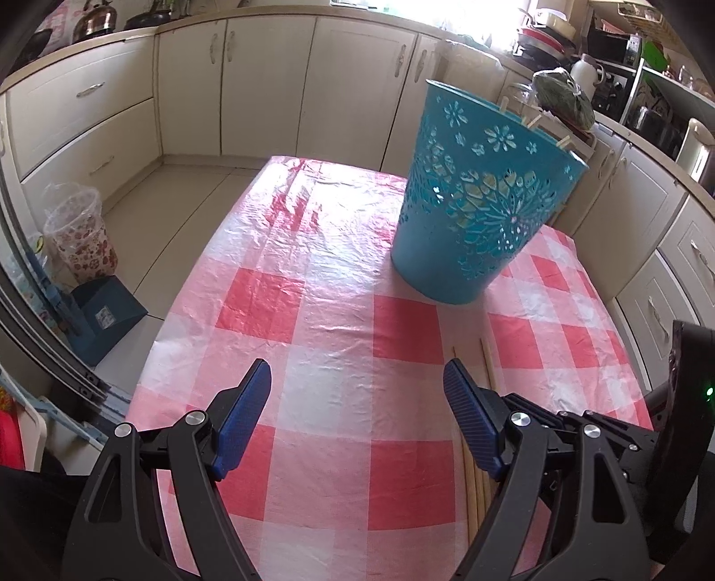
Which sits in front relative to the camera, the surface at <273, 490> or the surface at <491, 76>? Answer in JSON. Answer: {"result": "surface at <273, 490>"}
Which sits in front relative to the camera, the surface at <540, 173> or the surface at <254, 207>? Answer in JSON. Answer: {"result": "surface at <540, 173>"}
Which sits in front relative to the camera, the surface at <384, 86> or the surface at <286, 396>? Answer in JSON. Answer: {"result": "surface at <286, 396>"}
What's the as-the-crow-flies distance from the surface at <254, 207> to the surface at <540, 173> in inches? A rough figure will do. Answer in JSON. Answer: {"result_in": 10}
